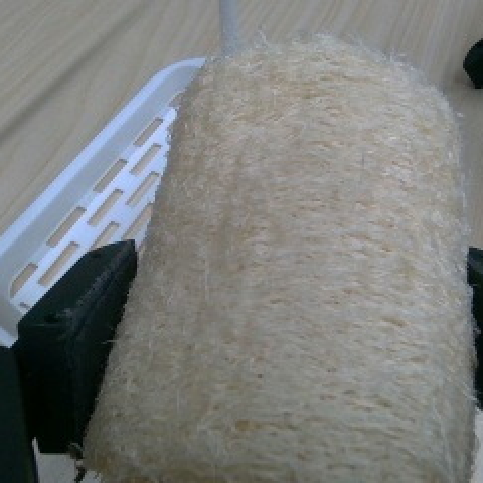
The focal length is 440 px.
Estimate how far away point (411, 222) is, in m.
0.066
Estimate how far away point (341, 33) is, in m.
0.268
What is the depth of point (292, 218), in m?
0.063
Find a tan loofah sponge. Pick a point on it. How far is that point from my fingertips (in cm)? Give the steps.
Where the fingertips would meet: pixel (282, 270), depth ≈ 11.4 cm
Tan loofah sponge: pixel (302, 264), depth ≈ 6.0 cm
Forward = object depth − fingertip depth = 6.0 − 11.4 = -5.4 cm
Right of the fingertips ≈ -0.2 cm
Down from the fingertips ≈ -0.4 cm
Straight-line distance = √(forward² + right² + down²) = √((-5.4)² + (-0.2)² + (-0.4)²) = 5.4 cm
